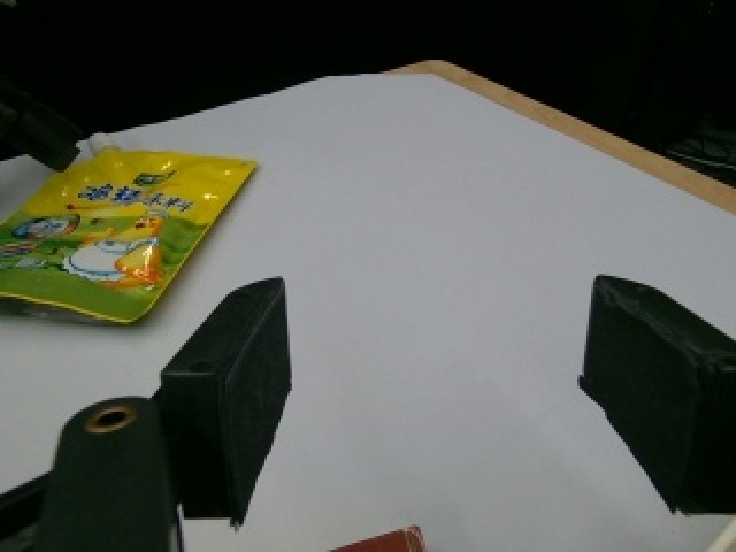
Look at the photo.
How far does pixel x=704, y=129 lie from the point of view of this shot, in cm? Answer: That's 187.2 centimeters.
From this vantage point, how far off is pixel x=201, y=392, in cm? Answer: Depth: 6.7 centimeters.
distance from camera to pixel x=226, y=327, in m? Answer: 0.079 meters.
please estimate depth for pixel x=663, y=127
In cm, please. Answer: Pixel x=663, y=127 sits about 162.5 centimeters away.
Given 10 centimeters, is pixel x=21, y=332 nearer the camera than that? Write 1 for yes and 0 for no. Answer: 0
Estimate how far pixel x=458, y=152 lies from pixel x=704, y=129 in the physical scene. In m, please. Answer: roughly 1.934 meters
